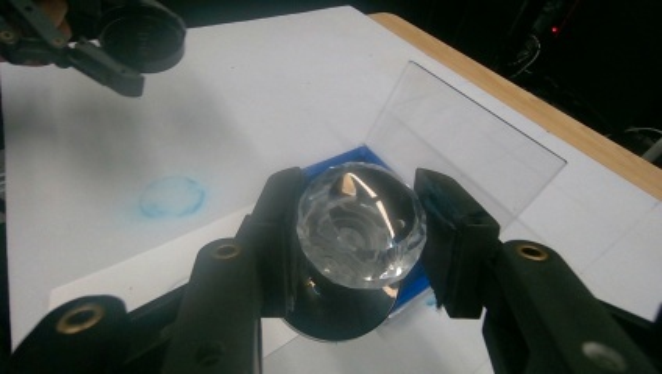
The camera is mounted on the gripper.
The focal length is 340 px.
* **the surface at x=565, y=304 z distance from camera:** 5.5 cm.
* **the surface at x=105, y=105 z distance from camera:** 33.8 cm.
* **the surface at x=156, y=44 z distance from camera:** 23.0 cm.
